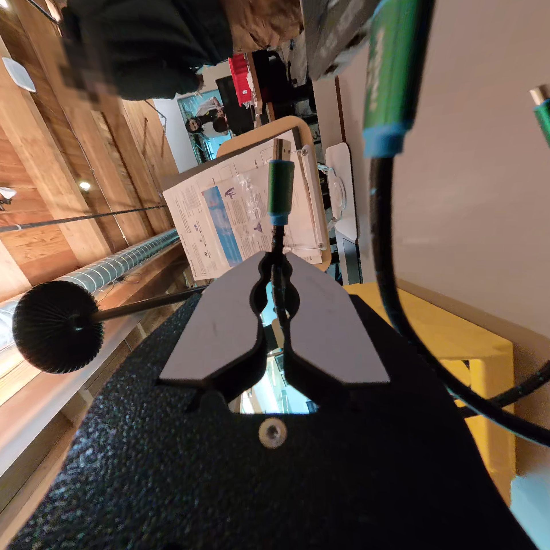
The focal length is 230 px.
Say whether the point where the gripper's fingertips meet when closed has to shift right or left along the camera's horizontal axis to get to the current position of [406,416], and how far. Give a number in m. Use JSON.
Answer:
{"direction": "right", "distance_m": 0.032}

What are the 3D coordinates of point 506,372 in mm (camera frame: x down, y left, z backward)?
(94, -224, -223)

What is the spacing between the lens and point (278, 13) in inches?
42.78

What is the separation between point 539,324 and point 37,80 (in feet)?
17.536

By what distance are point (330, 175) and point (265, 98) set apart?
1.444 m

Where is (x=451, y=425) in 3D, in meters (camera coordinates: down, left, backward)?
(0.035, -0.041, -0.054)

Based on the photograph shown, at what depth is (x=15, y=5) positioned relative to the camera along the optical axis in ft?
9.867

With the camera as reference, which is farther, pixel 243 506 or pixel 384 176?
pixel 384 176

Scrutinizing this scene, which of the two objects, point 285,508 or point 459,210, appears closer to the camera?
point 285,508

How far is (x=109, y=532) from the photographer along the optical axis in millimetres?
37

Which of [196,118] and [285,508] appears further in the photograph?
[196,118]

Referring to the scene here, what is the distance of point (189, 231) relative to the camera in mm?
687

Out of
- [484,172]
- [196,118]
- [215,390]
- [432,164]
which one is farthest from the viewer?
[196,118]

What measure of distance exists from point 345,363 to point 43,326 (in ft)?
4.153

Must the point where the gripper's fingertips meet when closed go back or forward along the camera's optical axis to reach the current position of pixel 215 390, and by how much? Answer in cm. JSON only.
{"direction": "back", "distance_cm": 8.1}

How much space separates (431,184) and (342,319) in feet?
0.987

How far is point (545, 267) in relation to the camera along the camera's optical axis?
191mm

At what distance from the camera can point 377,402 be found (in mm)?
58

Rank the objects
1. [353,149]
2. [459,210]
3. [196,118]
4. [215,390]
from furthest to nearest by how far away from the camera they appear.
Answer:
[196,118] > [353,149] > [459,210] > [215,390]

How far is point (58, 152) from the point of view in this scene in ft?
9.059

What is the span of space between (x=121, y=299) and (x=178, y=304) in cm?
213.0

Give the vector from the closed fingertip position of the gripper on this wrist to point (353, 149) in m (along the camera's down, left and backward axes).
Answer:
(-0.248, -0.162, -0.334)

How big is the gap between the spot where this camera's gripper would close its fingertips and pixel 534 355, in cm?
27.2

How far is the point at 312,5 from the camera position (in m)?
0.089

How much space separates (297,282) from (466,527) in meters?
0.077

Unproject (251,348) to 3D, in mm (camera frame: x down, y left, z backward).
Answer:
(23, 7, -71)

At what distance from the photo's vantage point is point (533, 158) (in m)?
0.181
